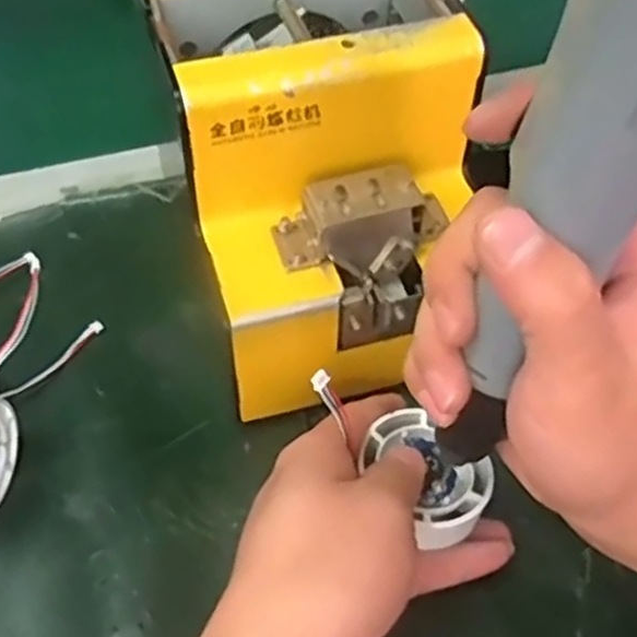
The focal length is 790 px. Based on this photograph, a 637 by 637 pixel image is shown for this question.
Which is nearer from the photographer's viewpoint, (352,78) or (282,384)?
(352,78)

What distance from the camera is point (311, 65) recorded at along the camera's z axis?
30.6 cm

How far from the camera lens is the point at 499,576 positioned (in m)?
0.323

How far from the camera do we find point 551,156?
198mm

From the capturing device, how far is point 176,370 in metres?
0.389

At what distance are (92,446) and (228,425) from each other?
64 mm

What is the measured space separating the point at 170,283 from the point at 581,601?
24.6 centimetres

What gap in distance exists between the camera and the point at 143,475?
0.353 metres

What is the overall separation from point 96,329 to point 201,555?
132 millimetres

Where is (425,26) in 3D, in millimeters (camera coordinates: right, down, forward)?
(42, -116, 318)

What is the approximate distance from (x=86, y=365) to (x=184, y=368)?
0.156 feet

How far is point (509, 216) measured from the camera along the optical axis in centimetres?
20.1

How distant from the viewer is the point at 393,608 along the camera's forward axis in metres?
0.242

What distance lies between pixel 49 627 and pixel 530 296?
23.1 cm

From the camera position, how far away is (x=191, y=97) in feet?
0.967

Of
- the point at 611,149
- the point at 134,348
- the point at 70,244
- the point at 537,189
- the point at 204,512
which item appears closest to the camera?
the point at 611,149

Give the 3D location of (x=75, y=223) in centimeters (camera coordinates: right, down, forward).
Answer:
(-14.0, -5.5, 45.0)

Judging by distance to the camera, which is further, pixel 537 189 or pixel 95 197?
pixel 95 197

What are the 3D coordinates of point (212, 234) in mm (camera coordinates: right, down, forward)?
(-45, -36, 336)

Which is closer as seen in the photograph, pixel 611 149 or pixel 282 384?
pixel 611 149

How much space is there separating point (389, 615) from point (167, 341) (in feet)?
0.658

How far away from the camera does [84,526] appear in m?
0.334

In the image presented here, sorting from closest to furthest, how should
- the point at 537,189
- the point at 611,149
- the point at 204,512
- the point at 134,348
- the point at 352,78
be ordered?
the point at 611,149, the point at 537,189, the point at 352,78, the point at 204,512, the point at 134,348
